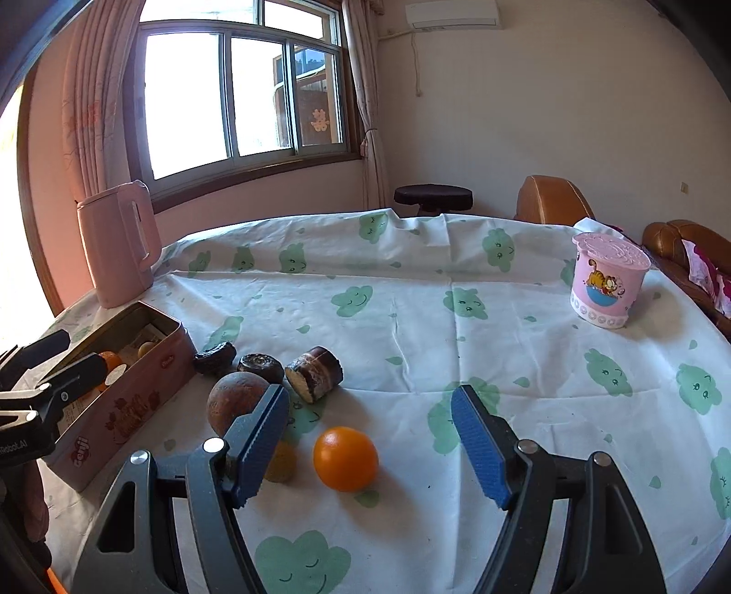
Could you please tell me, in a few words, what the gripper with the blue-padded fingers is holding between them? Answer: Nothing, it's open
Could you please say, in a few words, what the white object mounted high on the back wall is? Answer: An air conditioner
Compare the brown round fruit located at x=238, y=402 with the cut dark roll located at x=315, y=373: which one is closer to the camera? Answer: The brown round fruit
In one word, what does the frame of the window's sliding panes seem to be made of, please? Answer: Metal
